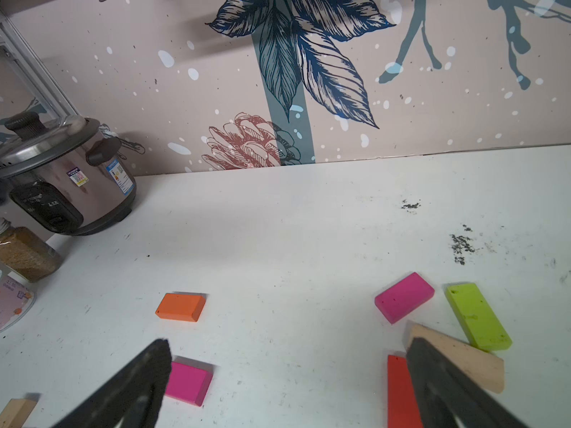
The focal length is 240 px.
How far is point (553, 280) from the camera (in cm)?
26.5
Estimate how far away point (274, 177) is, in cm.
53.5
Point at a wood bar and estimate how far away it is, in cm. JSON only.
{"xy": [460, 357], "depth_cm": 22.1}
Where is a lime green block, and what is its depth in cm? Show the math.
Pixel: (478, 316)
Opposite edges: (461, 327), (491, 308)
Size in the image = √((491 − 461)² + (327 − 308)²) = 36 px
Real size ≈ 3.5 cm
Depth = focal length × real size / size in the image = 240 × 3.5 / 36 = 23.3 cm
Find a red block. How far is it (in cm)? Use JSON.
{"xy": [400, 395], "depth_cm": 21.3}
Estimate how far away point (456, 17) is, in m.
0.375
